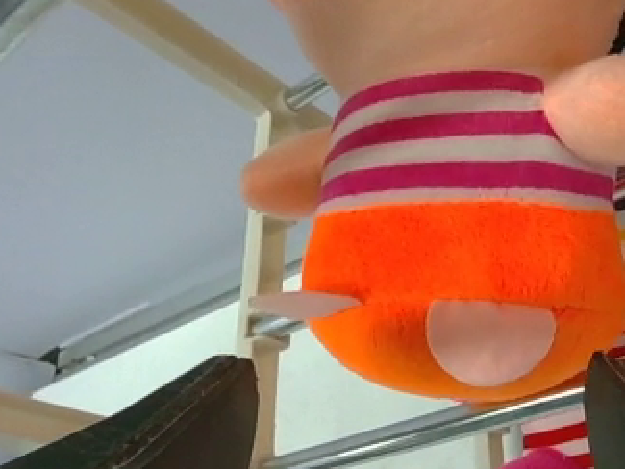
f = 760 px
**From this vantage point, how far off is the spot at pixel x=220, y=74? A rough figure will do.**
13 inches

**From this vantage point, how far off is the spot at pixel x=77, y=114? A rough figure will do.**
20 inches

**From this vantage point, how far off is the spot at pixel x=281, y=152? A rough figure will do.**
9 inches

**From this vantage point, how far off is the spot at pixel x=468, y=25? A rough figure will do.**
7 inches

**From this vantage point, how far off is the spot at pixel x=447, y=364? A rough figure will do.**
6 inches

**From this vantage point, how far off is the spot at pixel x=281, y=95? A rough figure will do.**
14 inches

